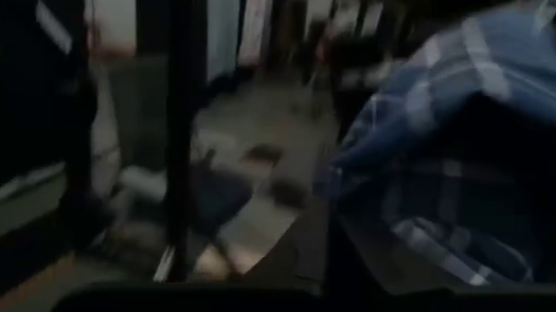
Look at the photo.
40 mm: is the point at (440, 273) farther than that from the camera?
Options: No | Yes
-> Yes
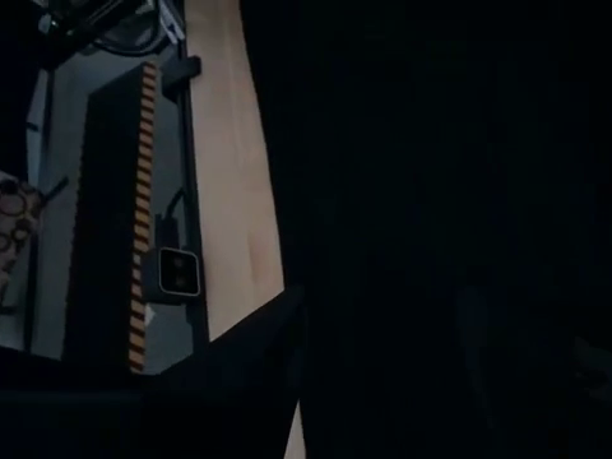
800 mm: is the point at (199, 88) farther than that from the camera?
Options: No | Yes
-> No
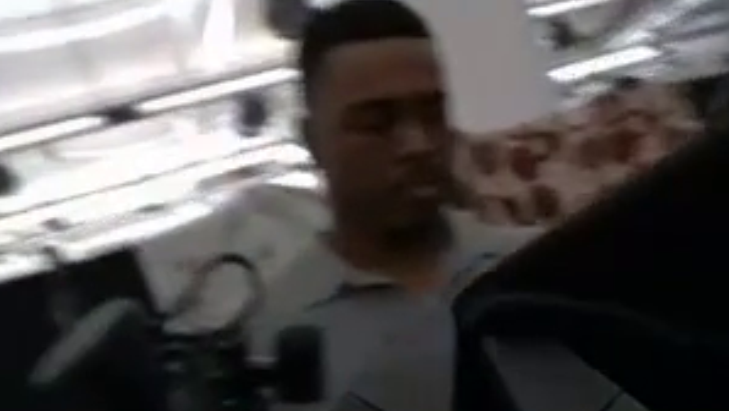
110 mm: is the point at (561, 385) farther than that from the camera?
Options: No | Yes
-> No
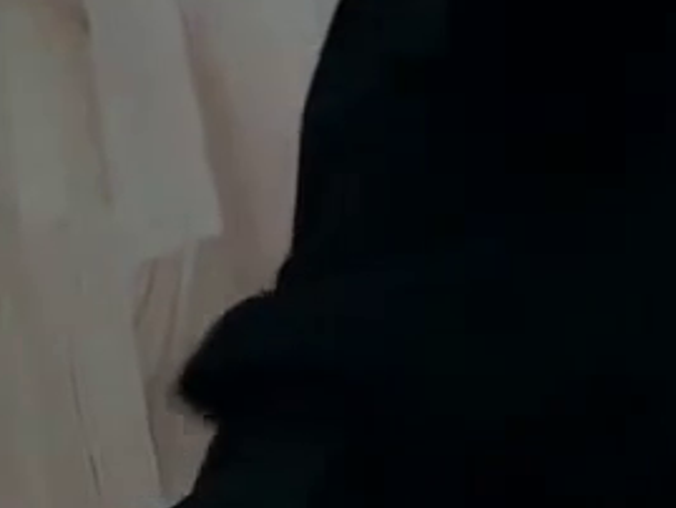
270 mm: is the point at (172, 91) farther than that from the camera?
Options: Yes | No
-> Yes
